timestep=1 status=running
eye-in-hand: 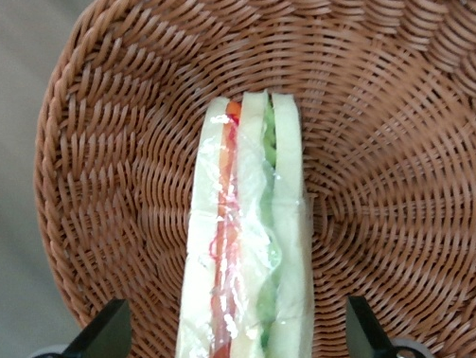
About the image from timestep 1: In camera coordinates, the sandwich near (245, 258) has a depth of 5.9 in.
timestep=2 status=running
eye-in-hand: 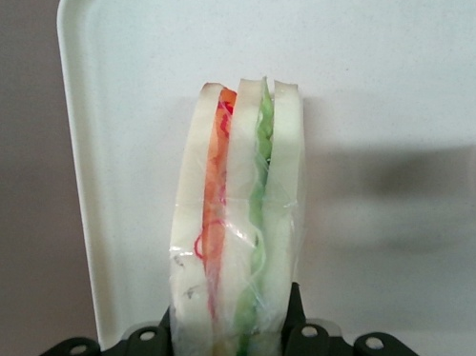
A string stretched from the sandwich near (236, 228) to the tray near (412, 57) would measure 5.3 in.
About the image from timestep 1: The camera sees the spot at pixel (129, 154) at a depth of 9.6 in.
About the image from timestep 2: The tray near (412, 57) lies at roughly 7.4 in from the camera.
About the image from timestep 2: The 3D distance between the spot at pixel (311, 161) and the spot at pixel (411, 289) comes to 3.9 in.
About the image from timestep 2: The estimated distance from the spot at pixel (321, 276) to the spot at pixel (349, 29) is 5.6 in.
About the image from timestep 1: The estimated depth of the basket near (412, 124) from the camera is 7.4 in.
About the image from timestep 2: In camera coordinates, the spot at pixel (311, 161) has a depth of 8.2 in.
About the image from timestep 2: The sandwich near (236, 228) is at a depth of 5.5 in.
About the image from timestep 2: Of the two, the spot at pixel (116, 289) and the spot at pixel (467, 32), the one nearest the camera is the spot at pixel (467, 32).
